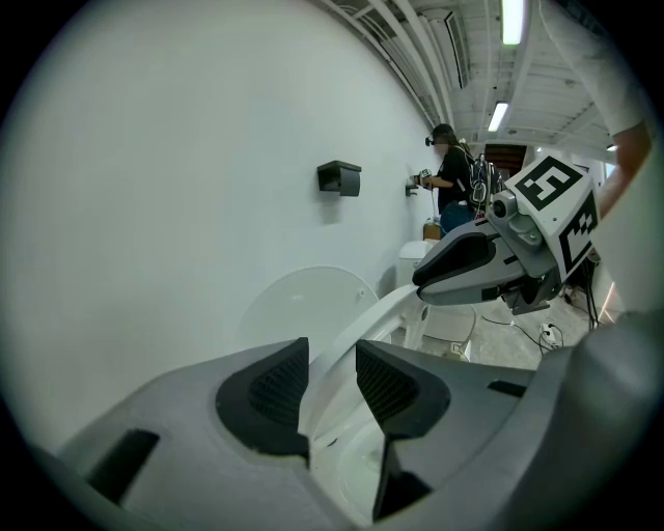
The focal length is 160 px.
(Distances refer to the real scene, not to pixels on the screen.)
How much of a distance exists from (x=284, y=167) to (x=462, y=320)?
130.7 cm

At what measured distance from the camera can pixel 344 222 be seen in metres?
0.757

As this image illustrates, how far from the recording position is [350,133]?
683 mm

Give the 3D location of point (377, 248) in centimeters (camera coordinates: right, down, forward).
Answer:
(32.3, -10.1, 105.0)

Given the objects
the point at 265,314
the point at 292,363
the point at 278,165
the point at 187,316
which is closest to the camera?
the point at 292,363

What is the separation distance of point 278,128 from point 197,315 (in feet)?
2.141

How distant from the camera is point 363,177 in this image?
0.819 meters

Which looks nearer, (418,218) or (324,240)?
(324,240)

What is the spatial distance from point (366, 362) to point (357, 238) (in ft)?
2.653

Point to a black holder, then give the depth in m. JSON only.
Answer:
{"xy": [341, 178], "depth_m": 0.545}

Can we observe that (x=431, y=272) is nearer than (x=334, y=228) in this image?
Yes

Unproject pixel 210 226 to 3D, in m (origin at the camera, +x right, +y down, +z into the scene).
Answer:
(-0.323, -0.098, 0.357)

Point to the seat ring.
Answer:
(358,332)

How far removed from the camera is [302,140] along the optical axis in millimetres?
504

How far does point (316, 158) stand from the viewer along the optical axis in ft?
1.864

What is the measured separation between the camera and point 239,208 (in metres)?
0.406

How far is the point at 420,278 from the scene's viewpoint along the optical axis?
6.39 inches

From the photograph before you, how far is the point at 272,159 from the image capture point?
0.444 m

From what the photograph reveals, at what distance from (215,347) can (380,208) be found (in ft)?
3.711
